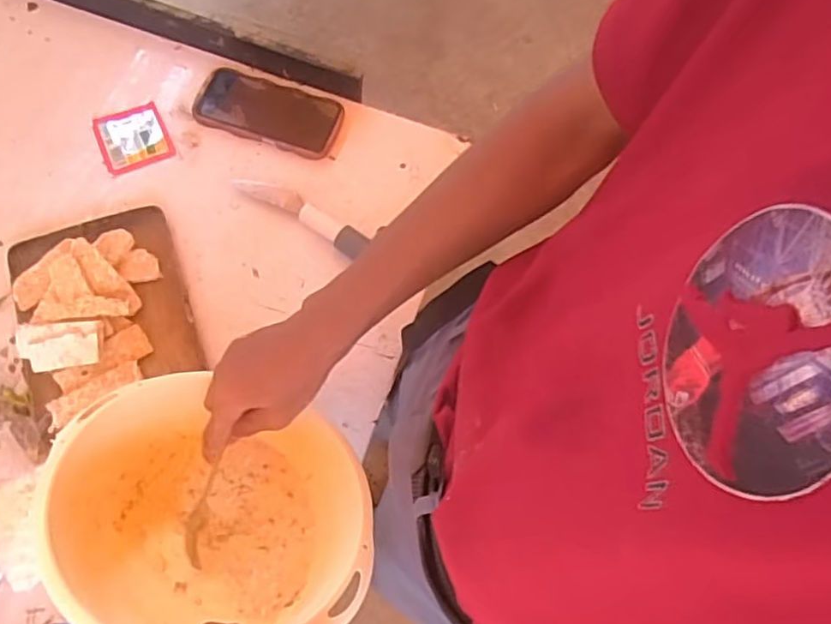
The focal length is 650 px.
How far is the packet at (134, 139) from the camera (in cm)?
75.2
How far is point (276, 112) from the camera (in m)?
0.750
